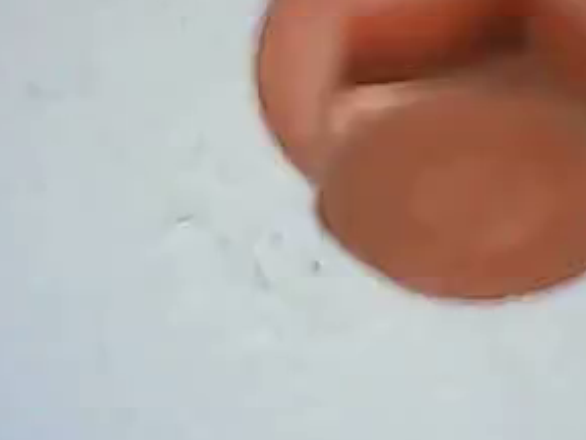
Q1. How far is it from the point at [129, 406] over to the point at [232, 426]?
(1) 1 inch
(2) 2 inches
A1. (1)

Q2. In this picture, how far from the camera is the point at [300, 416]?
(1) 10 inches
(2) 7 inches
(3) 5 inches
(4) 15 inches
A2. (1)

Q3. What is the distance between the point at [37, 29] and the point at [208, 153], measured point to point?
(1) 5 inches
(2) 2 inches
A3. (2)

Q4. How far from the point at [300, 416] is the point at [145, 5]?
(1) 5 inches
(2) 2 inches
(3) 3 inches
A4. (1)

